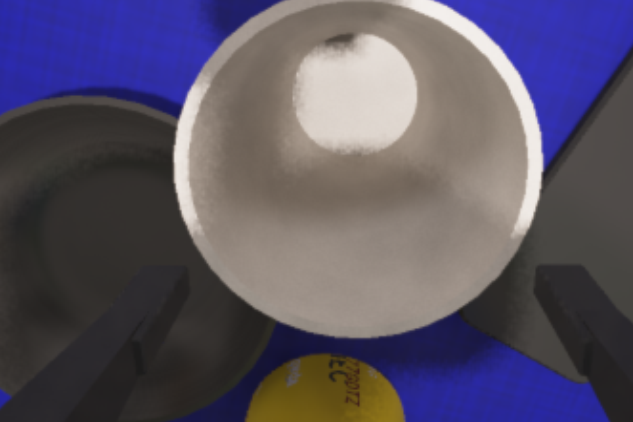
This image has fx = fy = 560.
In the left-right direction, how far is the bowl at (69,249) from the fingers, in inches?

Close to 5.0 inches left.

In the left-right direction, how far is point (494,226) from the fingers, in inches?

Close to 1.3 inches right.

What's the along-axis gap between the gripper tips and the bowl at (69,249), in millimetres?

111 millimetres from the fingertips.

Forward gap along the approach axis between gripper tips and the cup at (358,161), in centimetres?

10.8 centimetres ahead.

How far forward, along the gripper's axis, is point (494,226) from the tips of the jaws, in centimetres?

About 1.6 centimetres along the axis.

